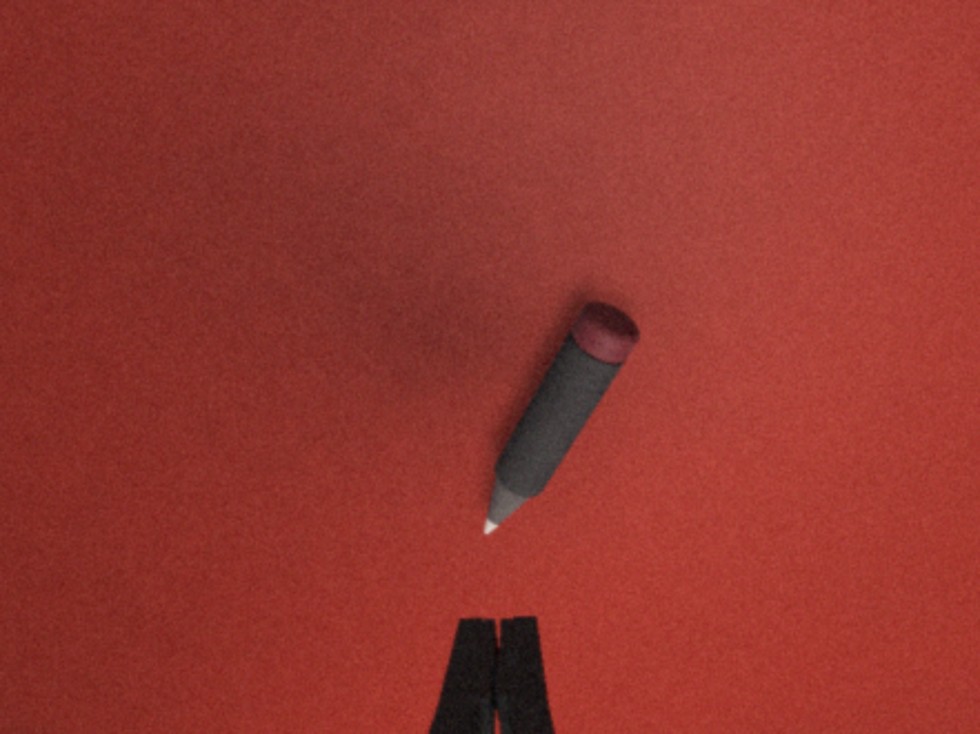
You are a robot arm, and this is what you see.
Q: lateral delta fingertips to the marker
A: 1.4 cm to the right
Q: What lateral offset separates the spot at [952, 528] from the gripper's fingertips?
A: 15.4 cm to the right
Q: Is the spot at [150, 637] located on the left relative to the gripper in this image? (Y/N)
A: Y
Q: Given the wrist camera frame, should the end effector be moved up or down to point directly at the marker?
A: up
